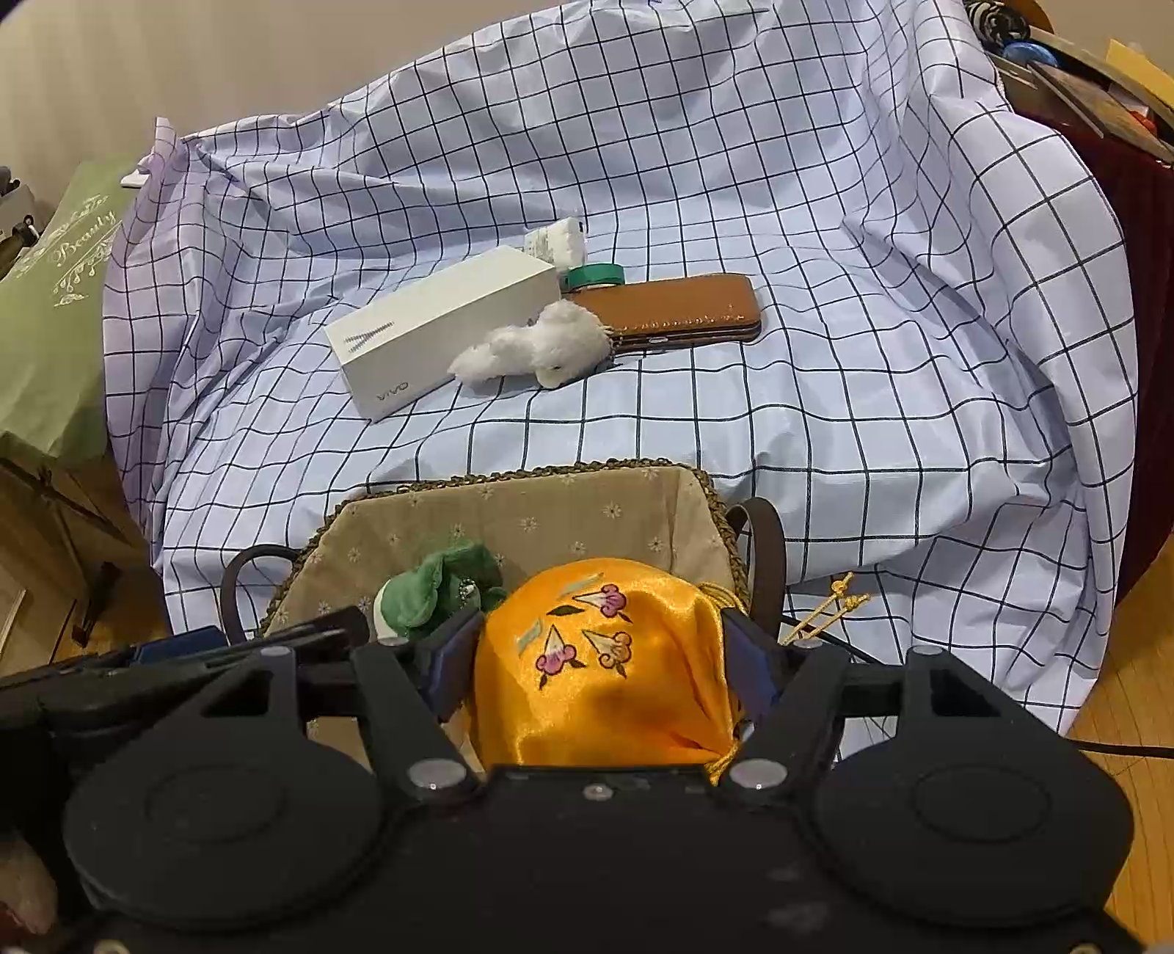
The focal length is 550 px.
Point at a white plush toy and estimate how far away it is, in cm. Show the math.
Position in the image: (556, 349)
Opposite edges: (517, 327), (545, 386)
Apparent size = sqrt((545 - 517)^2 + (386 - 327)^2) = 65 px
Physical size ≈ 4.5 cm
Distance from the camera = focal length * physical size / apparent size = 550 * 4.5 / 65 = 38.1 cm
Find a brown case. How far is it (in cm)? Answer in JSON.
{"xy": [703, 310], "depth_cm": 38.8}
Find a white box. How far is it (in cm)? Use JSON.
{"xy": [397, 346], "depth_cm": 37.4}
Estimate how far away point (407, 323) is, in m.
0.381
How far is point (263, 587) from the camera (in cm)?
35.9
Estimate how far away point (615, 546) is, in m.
0.324
